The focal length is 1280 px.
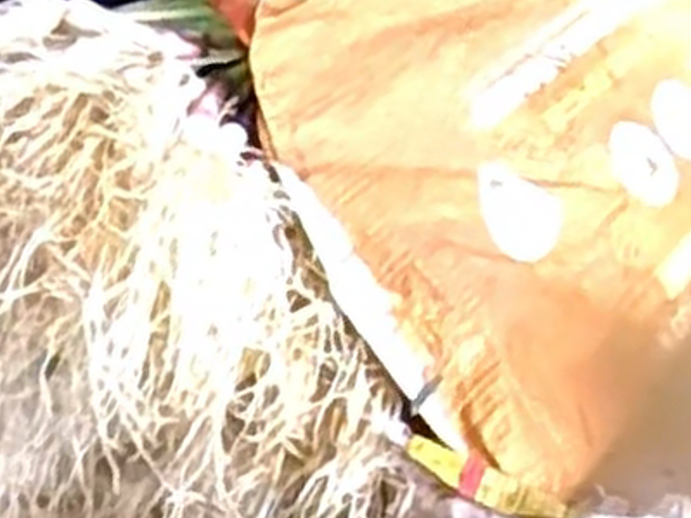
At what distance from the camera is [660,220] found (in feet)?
2.365

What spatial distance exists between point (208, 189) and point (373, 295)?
0.093 m

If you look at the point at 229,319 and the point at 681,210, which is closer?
the point at 229,319

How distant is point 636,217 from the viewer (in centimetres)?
71.2

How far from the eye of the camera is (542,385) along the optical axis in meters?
0.628

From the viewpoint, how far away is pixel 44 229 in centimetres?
53.5

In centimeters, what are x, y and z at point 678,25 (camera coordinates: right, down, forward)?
(20.7, -14.6, 78.3)

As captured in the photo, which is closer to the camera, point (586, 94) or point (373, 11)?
point (373, 11)

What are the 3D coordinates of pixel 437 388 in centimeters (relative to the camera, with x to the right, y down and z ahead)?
(4.3, 6.1, 59.7)

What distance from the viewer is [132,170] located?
21.58 inches

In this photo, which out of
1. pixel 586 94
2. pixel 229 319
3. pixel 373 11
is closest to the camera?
pixel 229 319

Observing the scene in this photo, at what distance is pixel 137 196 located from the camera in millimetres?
548

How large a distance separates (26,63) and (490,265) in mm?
240

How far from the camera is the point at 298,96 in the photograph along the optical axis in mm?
614

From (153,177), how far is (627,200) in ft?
0.951

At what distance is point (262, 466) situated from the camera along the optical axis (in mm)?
592

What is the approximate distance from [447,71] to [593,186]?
0.347 ft

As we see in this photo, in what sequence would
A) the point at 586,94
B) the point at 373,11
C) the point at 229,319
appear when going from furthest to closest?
1. the point at 586,94
2. the point at 373,11
3. the point at 229,319

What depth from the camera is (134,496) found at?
2.116 feet

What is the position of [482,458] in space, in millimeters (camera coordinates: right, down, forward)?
(64, 93, 594)

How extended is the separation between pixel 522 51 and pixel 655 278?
0.147 m

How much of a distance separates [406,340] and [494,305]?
56mm
